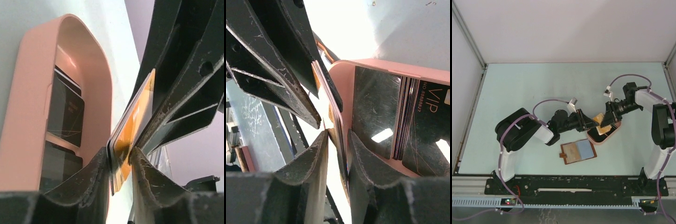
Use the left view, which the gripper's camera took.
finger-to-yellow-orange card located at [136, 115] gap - 2.8 centimeters
